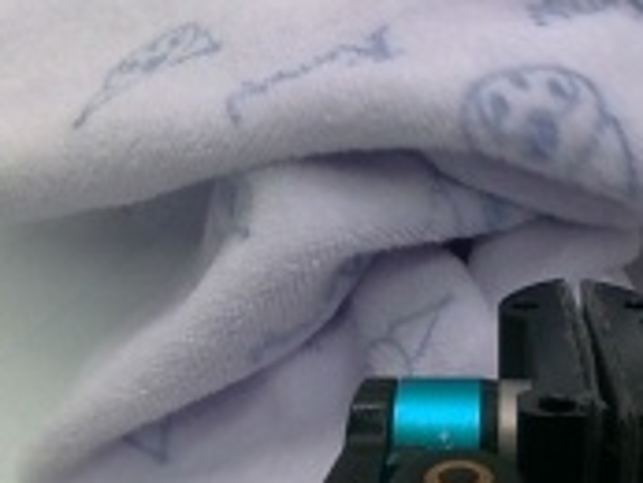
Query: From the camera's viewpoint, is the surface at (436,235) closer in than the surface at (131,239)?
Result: yes
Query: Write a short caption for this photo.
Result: Gripper near a crumpled, printed cloth
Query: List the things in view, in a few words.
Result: Patterned pale cloth, black and teal gripper
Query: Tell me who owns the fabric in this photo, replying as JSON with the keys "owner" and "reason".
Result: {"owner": null, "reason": "The photo doesn't show who owns the fabric."}
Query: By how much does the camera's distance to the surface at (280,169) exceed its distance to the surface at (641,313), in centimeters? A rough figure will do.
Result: 4
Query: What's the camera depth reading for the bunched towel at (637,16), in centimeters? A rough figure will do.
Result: 13
